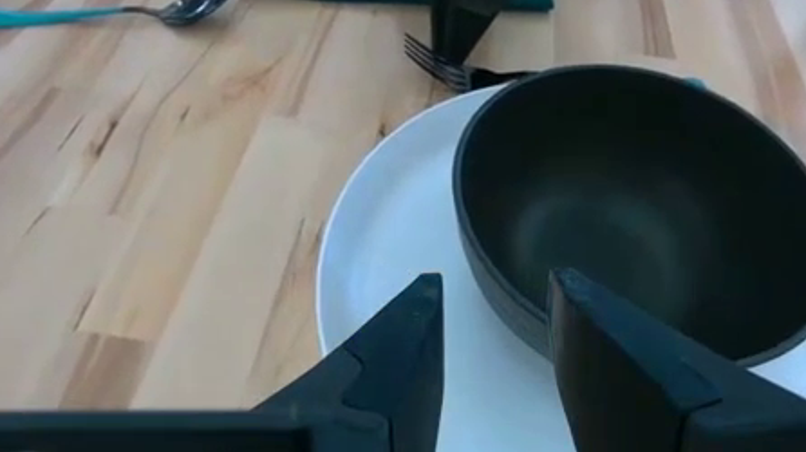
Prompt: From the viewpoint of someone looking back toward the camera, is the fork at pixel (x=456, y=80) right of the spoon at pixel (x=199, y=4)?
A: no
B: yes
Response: A

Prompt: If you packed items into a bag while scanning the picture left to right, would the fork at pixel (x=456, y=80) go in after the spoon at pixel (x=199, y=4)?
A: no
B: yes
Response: B

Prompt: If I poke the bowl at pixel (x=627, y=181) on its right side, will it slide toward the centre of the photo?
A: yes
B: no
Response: A

